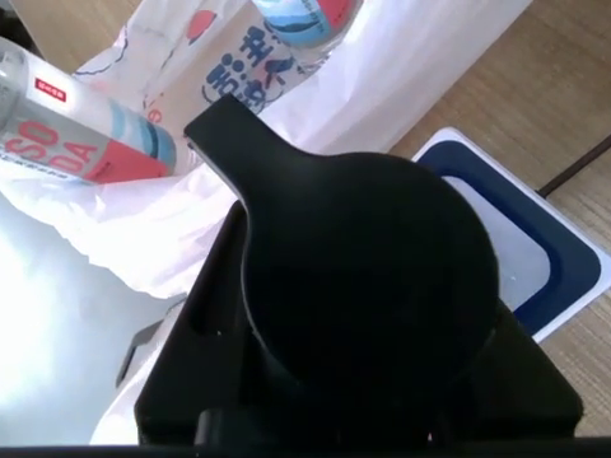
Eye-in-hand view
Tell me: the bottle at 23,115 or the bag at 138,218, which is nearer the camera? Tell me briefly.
The closer one is the bottle.

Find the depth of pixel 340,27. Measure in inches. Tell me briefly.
About 10.0 in from the camera.

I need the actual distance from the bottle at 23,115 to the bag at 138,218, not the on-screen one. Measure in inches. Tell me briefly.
About 2.8 in.

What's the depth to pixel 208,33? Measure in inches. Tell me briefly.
Maybe 11.9 in.

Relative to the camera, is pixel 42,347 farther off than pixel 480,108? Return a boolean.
true

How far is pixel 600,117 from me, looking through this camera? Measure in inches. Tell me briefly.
Close to 8.5 in.

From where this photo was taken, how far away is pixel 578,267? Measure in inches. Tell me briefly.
6.5 in or so.

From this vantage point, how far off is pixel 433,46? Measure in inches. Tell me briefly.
Roughly 8.3 in.

